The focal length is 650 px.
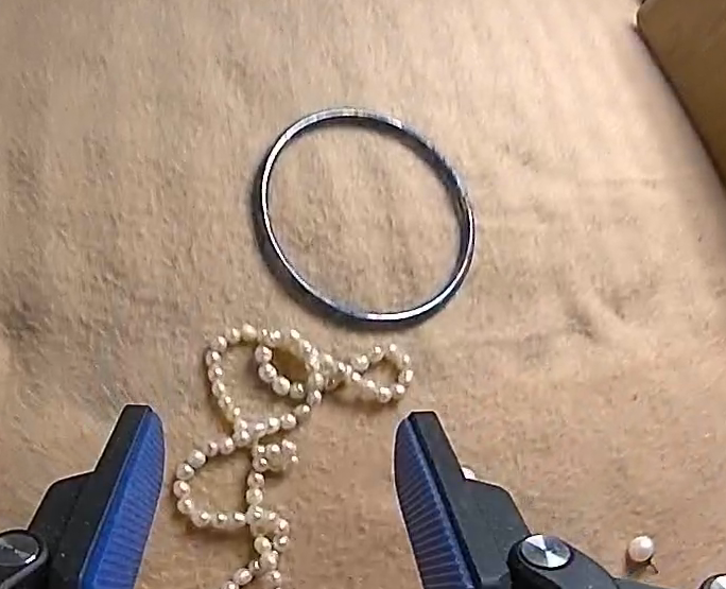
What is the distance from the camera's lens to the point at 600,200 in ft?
0.792

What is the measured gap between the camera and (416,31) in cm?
23.7

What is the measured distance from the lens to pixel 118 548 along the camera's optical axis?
0.274 ft

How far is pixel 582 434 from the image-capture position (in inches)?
7.88

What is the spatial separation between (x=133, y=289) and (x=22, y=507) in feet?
0.209

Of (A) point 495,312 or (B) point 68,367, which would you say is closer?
(B) point 68,367

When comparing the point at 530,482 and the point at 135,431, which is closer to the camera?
the point at 135,431

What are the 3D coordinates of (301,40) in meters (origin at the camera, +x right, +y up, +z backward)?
(-0.020, 0.088, -0.215)

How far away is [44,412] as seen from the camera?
0.474ft

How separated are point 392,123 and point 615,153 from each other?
0.345 ft

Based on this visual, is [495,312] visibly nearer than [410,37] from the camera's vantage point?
Yes

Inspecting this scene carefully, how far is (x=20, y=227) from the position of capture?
6.19 inches

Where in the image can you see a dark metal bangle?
[364, 228]

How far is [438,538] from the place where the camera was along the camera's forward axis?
90 millimetres

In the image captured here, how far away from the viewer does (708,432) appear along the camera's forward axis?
222mm

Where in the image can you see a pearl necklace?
(261,472)

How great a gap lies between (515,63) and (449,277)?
0.108 meters

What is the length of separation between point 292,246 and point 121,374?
0.199 ft

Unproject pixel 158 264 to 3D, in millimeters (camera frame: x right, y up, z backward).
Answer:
(-54, 8, -169)
